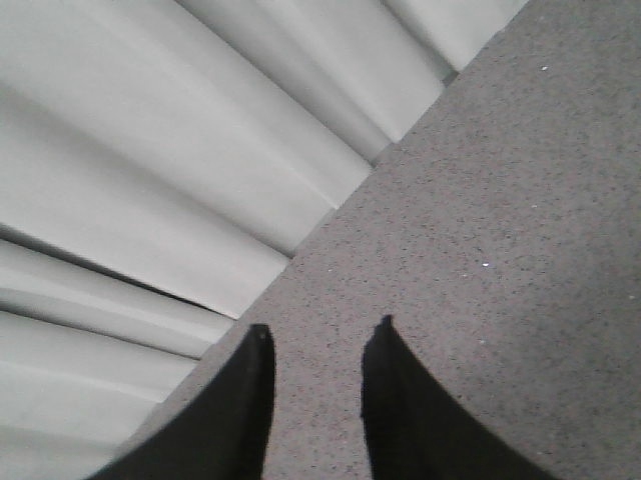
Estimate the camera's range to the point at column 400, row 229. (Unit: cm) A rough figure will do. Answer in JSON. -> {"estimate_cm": 55}
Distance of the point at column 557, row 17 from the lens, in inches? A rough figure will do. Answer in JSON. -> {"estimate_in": 22}
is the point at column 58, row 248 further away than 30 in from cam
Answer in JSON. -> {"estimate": false}
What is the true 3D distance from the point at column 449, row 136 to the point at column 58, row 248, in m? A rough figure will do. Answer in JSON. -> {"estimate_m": 0.43}
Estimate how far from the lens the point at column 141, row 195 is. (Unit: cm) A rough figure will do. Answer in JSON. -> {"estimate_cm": 49}
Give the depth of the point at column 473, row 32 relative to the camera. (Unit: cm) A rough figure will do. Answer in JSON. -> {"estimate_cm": 58}
